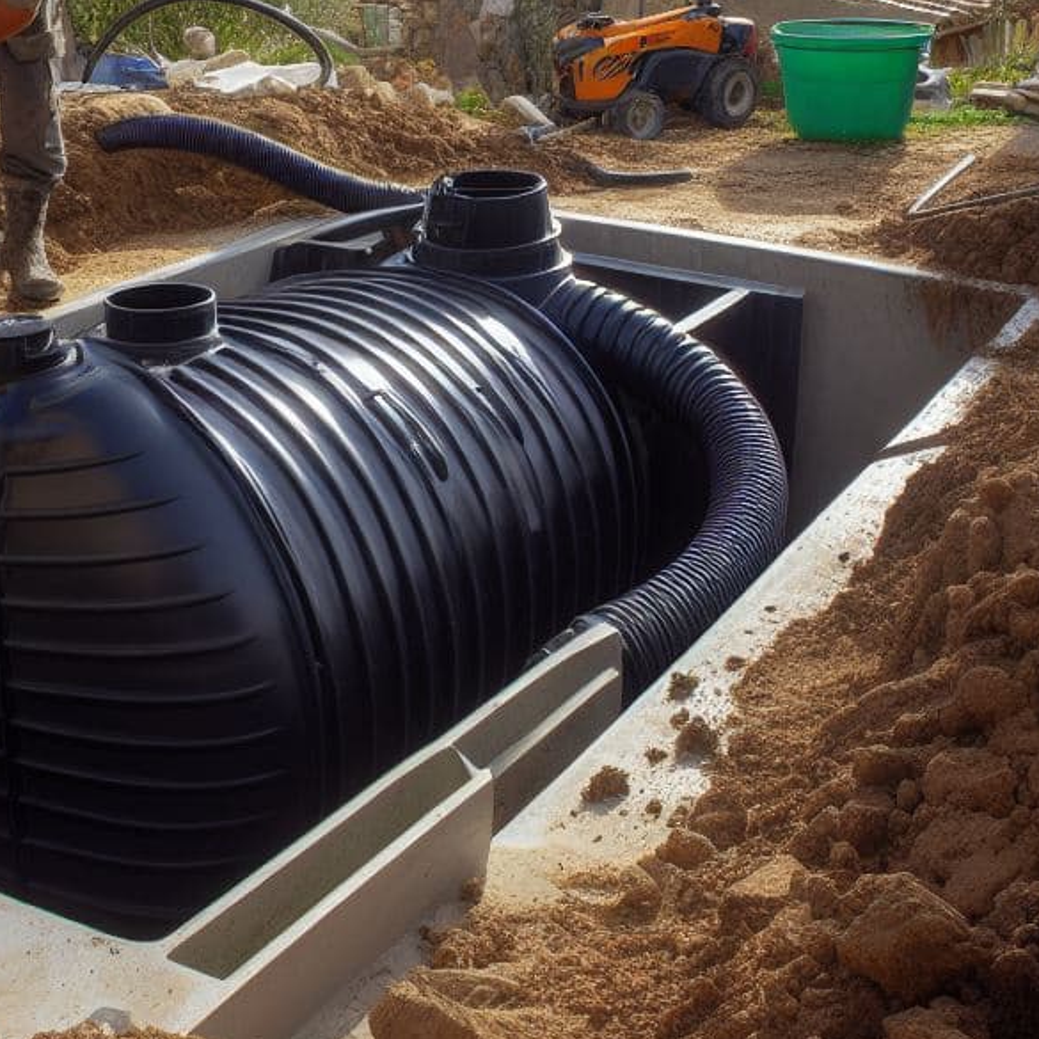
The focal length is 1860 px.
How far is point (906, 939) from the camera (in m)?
2.408
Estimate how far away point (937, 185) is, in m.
8.398
